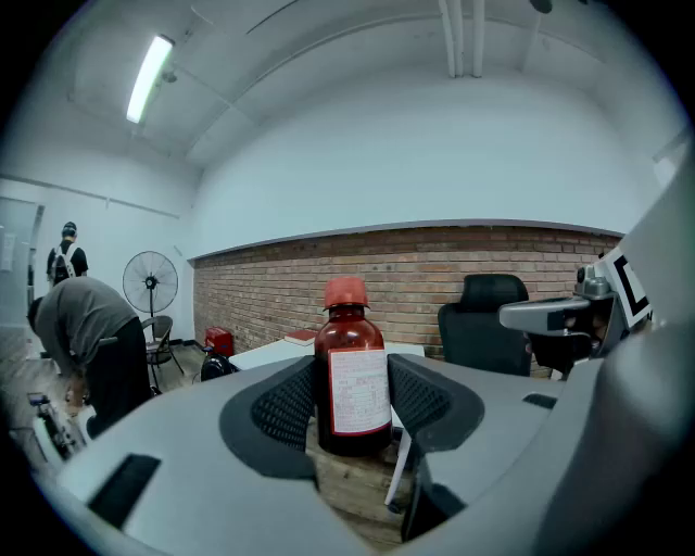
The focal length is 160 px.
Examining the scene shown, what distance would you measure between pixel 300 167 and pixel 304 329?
118.9 centimetres

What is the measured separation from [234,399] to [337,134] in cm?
143.9

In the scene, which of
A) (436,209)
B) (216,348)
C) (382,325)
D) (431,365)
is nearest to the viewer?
(431,365)

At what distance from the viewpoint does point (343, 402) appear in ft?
0.238

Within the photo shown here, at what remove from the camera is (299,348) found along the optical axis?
0.810 m

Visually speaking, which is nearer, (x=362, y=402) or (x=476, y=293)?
(x=362, y=402)

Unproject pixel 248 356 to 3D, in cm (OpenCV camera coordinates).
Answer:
(-46.3, 37.0, 65.1)

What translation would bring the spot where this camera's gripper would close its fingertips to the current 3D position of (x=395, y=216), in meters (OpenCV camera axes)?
(0.241, -0.368, 0.694)

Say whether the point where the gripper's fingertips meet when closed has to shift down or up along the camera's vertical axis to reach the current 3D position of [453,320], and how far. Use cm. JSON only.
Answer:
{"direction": "down", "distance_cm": 14.2}

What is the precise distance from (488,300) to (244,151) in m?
2.637

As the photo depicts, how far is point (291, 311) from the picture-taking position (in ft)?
3.951

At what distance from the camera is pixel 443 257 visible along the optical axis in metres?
0.829

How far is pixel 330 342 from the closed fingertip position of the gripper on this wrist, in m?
0.035

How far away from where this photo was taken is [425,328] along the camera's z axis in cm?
84.1

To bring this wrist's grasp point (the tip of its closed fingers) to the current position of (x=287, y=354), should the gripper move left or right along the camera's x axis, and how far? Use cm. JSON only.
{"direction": "left", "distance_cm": 29.8}

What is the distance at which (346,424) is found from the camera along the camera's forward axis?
6.9cm

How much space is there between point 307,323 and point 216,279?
1501 millimetres

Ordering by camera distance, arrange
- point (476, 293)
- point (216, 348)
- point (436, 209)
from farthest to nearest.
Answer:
point (216, 348)
point (436, 209)
point (476, 293)

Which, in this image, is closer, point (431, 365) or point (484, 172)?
point (431, 365)

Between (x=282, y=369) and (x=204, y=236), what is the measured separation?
2.542 m

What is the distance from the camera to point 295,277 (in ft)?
3.972

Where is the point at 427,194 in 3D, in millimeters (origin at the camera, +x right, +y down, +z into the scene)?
(406, -421, 740)

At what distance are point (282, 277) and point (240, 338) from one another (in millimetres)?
881

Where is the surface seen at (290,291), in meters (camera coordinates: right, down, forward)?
(-0.441, 0.111, 1.221)

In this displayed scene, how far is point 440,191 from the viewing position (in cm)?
71.3

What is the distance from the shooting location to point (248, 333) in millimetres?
1410

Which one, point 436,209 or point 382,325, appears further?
point 382,325
